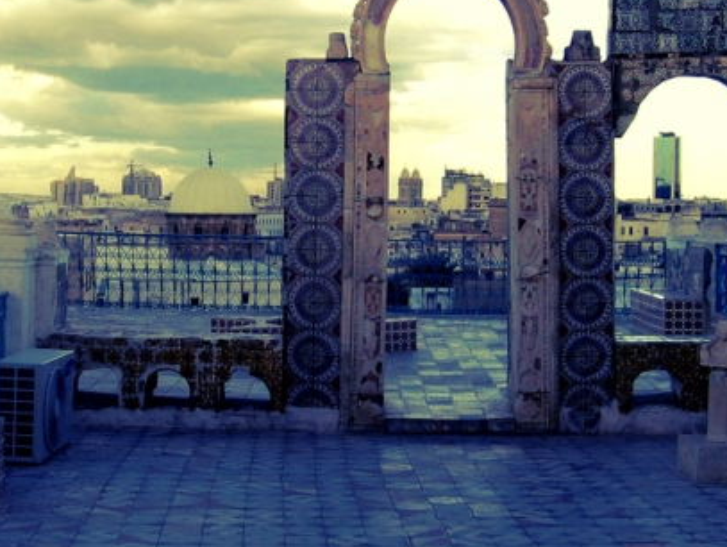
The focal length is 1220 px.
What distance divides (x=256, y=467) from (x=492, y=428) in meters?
2.30

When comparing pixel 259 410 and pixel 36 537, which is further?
pixel 259 410

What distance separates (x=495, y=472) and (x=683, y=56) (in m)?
3.98

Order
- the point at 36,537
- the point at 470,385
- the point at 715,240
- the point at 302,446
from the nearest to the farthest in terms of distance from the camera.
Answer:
1. the point at 36,537
2. the point at 302,446
3. the point at 470,385
4. the point at 715,240

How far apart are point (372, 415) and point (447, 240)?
673cm

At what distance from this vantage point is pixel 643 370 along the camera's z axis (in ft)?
34.3

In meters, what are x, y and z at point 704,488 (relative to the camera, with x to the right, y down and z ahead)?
(2.37, 1.50, 8.45)

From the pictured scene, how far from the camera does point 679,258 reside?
50.9ft

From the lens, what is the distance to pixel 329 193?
10350 mm

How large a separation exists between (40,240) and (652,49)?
5828 mm

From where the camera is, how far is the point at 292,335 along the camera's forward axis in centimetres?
1044

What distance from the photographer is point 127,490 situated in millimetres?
8183

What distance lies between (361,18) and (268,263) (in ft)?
22.2

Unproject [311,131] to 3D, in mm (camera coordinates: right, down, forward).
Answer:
(-440, -1203, 10368)

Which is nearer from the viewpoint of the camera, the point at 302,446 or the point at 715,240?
the point at 302,446

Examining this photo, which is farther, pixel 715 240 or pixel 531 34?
pixel 715 240

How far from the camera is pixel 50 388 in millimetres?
9074

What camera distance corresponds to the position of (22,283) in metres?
9.93

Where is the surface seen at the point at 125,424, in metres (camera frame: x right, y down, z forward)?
(-2.05, 1.30, 10.47)

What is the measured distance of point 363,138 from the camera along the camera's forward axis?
10.3m

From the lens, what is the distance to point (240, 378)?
12451 mm

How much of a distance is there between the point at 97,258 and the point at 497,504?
1014cm

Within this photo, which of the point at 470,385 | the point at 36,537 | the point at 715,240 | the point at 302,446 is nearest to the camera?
the point at 36,537
